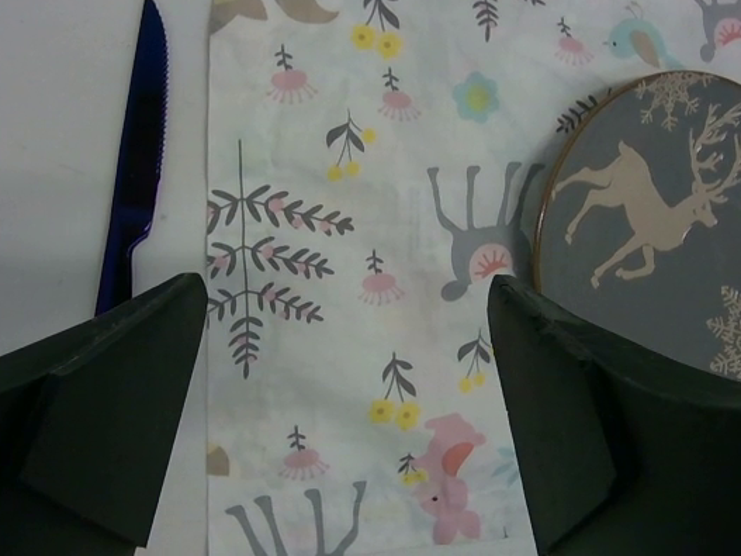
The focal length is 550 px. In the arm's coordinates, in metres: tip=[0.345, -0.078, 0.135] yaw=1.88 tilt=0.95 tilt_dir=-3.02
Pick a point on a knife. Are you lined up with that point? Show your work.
Knife: pixel (141, 154)
Where the gripper would land if lowered straight down: (291, 268)
Offset right in the picture ≈ -0.071 m
Offset up in the picture ≈ 0.056 m
Picture right, in the arm's axes = (cos(yaw), sin(yaw)) = (cos(1.88), sin(1.88)) = (-0.304, 0.953)
Picture up, in the arm's axes = (-sin(yaw), cos(yaw)) = (-0.953, -0.304)
Move = offset right × picture right + offset up × picture up = -0.071 × (-0.304, 0.953) + 0.056 × (-0.953, -0.304) = (-0.032, -0.085) m
New position = tip + move = (0.345, -0.078) + (-0.032, -0.085) = (0.313, -0.163) m
Length of the move = √((-0.032)² + (-0.085)²) = 0.091 m
Lined up (within 0.02 m)? 0.091 ≥ 0.02, so no
